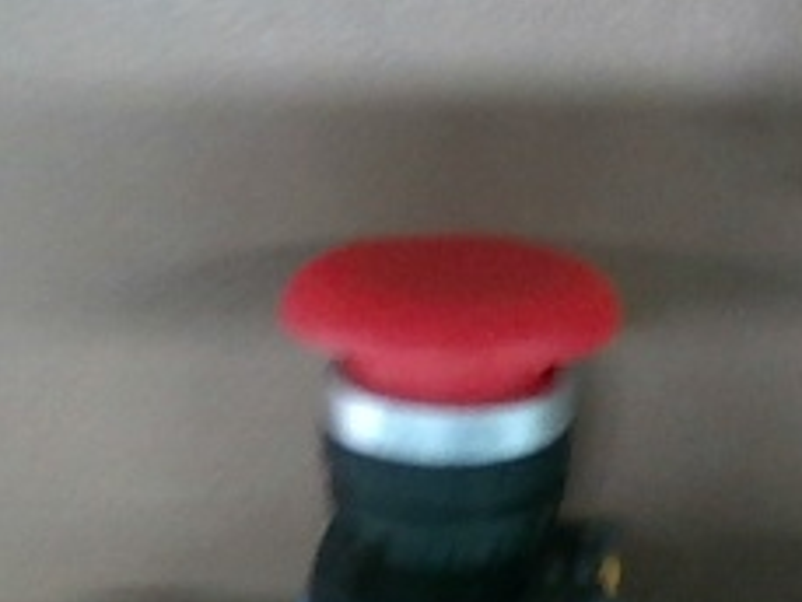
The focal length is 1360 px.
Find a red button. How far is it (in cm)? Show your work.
Pixel: (432, 316)
Opposite edges: (281, 320), (618, 320)
Apparent span = 618 - 281 = 337 px
Real span ≈ 3.8 cm
Depth = focal length × real span / apparent span = 1360 × 3.8 / 337 = 15.3 cm
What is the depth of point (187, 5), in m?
0.170
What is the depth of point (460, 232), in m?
0.175
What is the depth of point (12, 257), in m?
0.174
